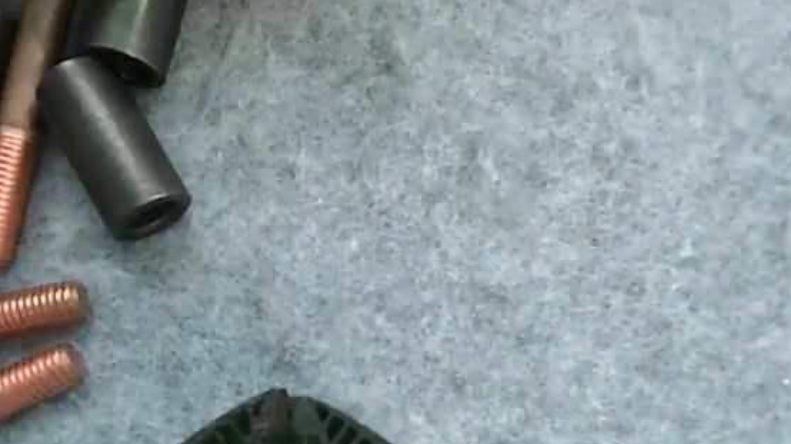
<question>How long is the sleeve at (114, 144), as best you can tell? Use millimeters. No need to be exact. Return JSON.</question>
<answer>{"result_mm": 40}</answer>
<question>I'm about to grab the sleeve at (114, 144). How wide is it? Use millimeters. No need to be exact. Return JSON.</question>
<answer>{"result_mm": 17}</answer>
